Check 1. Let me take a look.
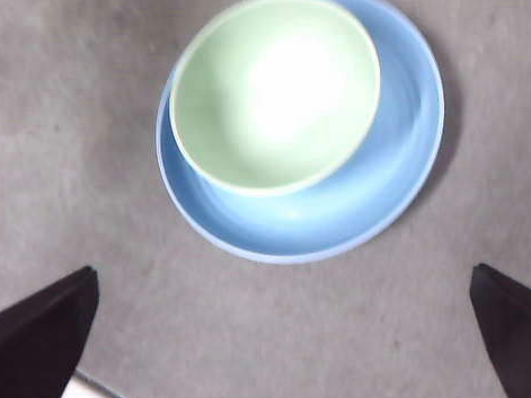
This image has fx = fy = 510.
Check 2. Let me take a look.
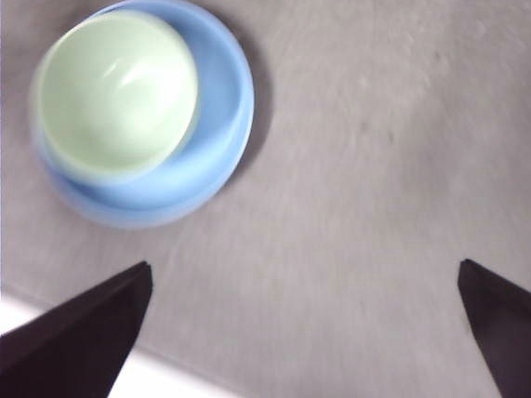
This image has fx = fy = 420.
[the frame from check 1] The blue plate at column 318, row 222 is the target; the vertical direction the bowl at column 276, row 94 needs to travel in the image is down.
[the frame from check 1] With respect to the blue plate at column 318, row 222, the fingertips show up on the left side of the frame.
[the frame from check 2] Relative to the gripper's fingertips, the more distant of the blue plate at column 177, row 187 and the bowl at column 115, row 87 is the bowl.
